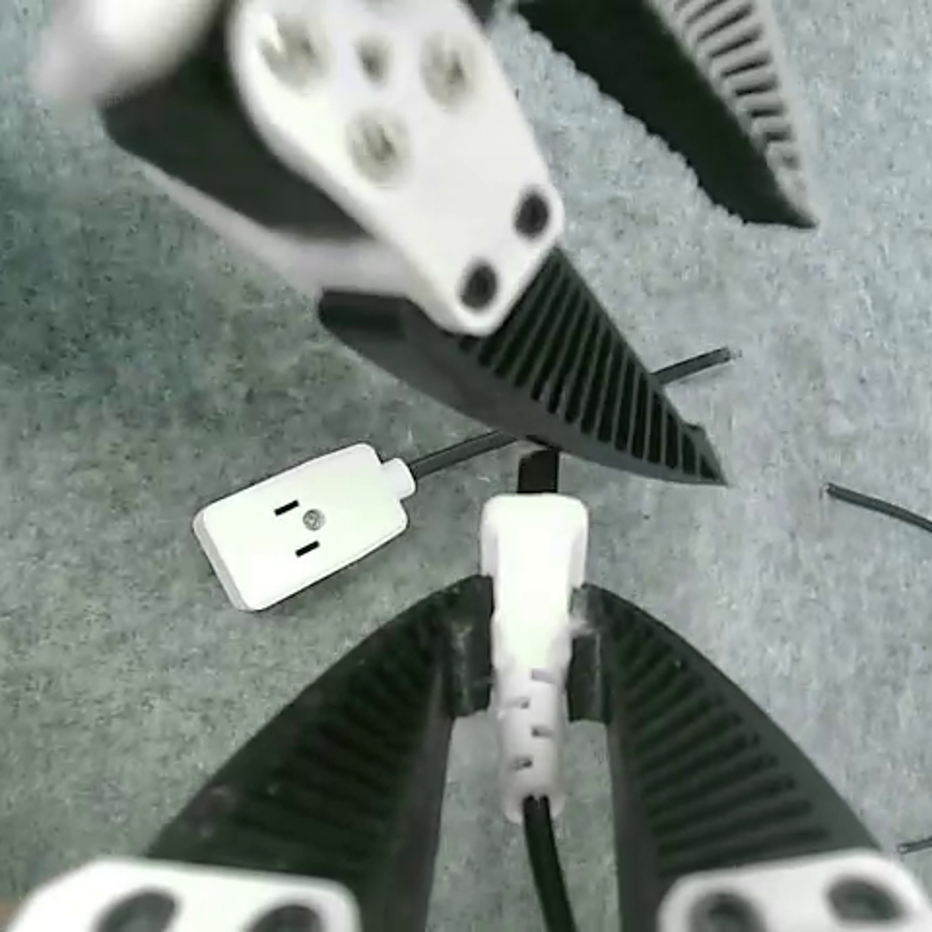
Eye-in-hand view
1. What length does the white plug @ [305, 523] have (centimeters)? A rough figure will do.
roughly 6 centimetres
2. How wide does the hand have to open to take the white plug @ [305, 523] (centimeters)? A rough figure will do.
roughly 3 centimetres
